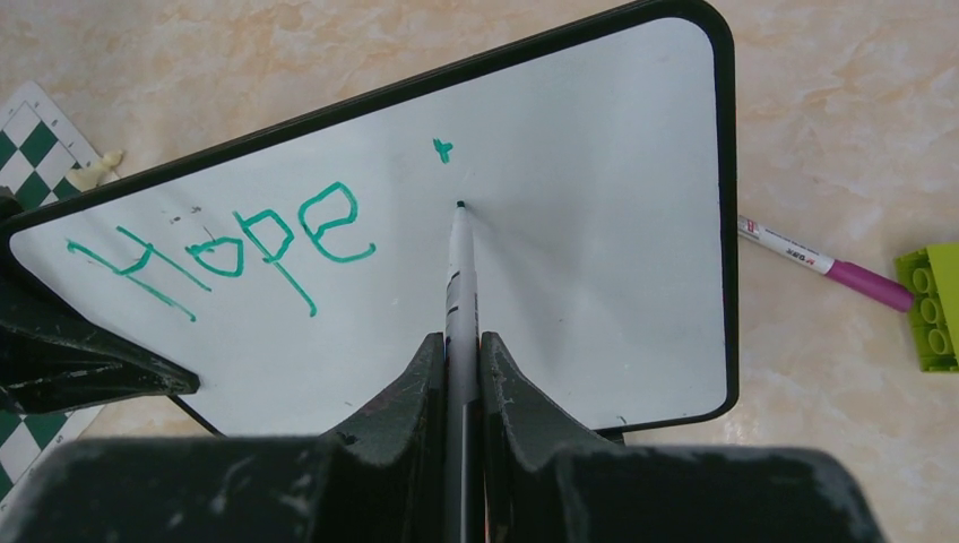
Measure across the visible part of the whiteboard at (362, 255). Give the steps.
Physical size ≈ 30.5 cm
Opposite edges: (60, 297), (734, 204)
Size in the image = √((734 - 60)² + (297 - 204)²) = 680 px
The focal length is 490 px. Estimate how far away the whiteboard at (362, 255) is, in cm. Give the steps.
Depth = focal length × physical size / size in the image = 490 × 30.5 / 680 = 22.0 cm
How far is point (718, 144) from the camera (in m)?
0.17
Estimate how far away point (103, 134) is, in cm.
45.9
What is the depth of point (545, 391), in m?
0.26
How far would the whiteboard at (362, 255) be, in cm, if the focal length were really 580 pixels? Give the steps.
Depth = focal length × physical size / size in the image = 580 × 30.5 / 680 = 26.0 cm
